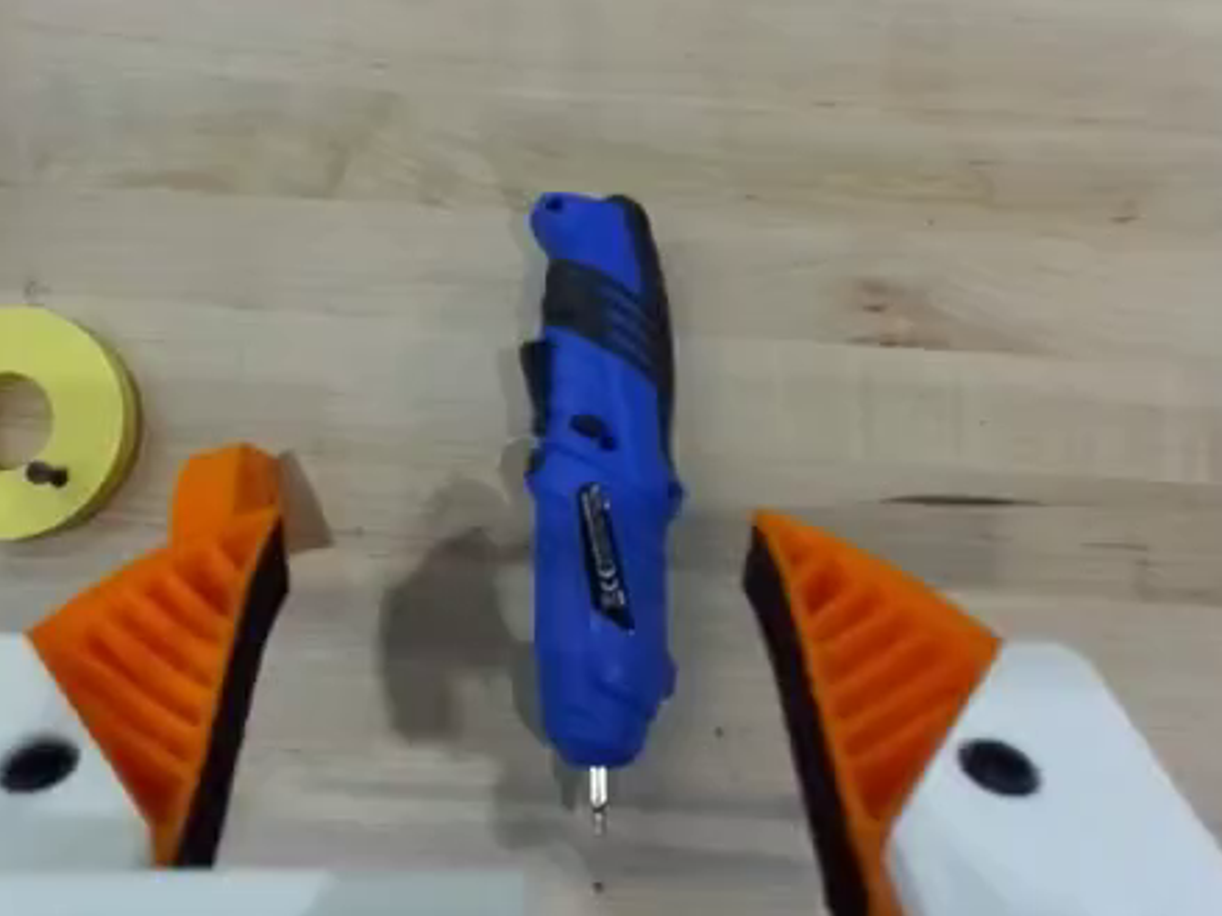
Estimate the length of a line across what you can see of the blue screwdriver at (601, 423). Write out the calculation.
Real size ≈ 20.0 cm
Opposite edges: (590, 199), (619, 767)
Apparent size = √((619 − 590)² + (767 − 199)²) = 569 px
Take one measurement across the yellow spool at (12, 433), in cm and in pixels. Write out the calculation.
Real size ≈ 8.7 cm
Opposite edges: (12, 307), (12, 538)
Apparent size = 538 − 307 = 231 px
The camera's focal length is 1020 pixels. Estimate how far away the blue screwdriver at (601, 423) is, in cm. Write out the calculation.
Distance from the camera = focal length × real size / apparent size = 1020 × 20.0 / 569 = 35.9 cm
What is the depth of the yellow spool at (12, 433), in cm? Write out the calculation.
Distance from the camera = focal length × real size / apparent size = 1020 × 8.7 / 231 = 38.4 cm
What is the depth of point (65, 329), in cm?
38.4
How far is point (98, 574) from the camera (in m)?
0.390
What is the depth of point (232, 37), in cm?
41.3
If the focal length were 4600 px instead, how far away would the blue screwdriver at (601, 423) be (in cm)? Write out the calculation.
Distance from the camera = focal length × real size / apparent size = 4600 × 20.0 / 569 = 161.7 cm
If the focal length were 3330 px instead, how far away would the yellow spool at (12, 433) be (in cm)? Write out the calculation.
Distance from the camera = focal length × real size / apparent size = 3330 × 8.7 / 231 = 125.4 cm
